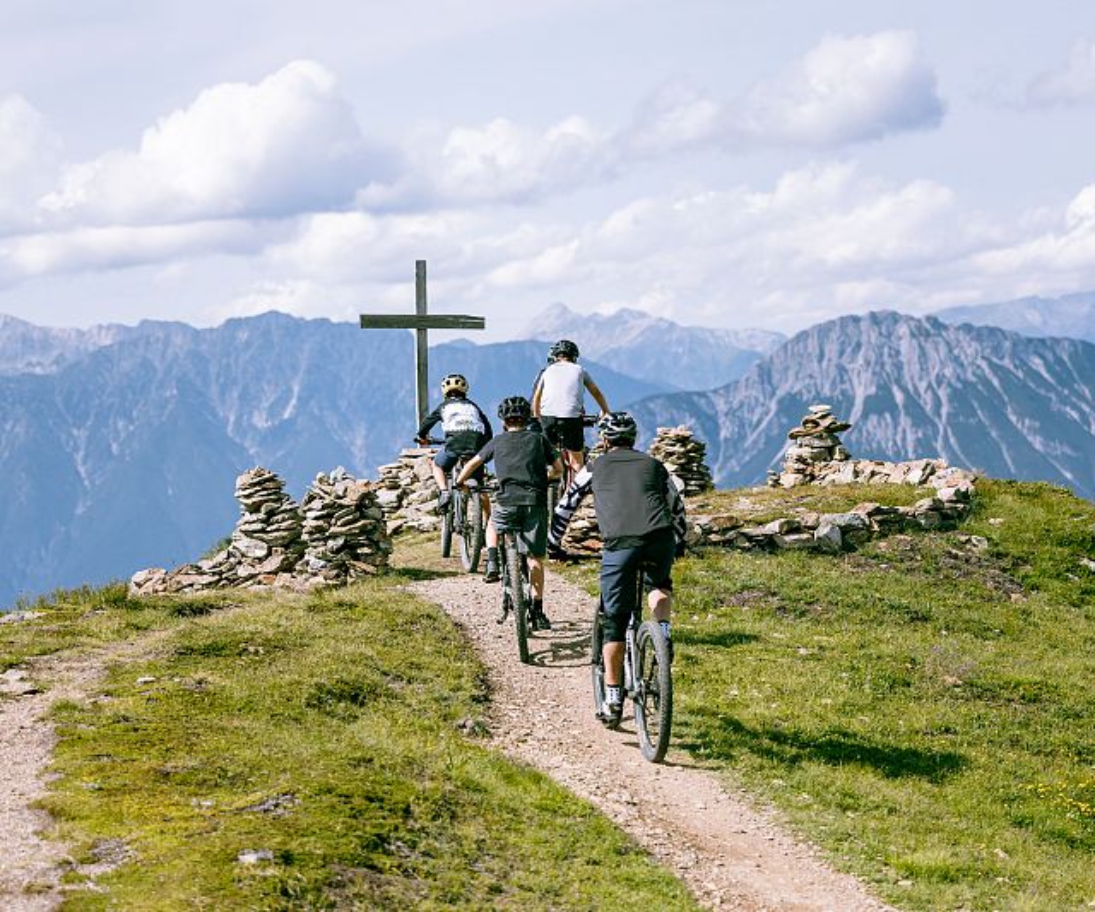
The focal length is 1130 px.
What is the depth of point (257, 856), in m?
9.01
